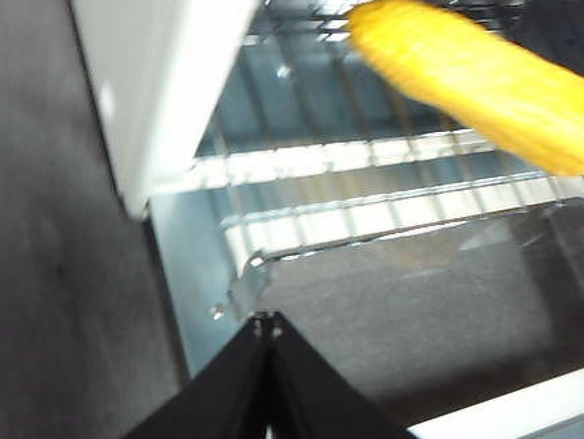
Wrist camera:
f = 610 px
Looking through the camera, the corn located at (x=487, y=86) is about 0.237 m away.
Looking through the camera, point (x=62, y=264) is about 0.287 m away.
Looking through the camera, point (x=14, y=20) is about 0.333 m away.
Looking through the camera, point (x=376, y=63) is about 0.238 m away.
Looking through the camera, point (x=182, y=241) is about 0.275 m away.
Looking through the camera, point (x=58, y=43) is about 0.336 m away.
